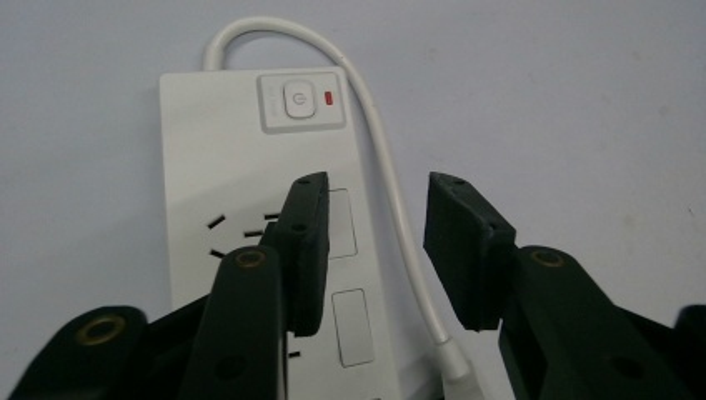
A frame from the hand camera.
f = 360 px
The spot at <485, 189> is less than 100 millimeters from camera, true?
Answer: no
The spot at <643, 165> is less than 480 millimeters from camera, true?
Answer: yes
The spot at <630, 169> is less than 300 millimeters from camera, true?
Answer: yes
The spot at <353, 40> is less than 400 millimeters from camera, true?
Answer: yes
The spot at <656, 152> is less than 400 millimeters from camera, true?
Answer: yes
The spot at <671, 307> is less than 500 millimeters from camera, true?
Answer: yes
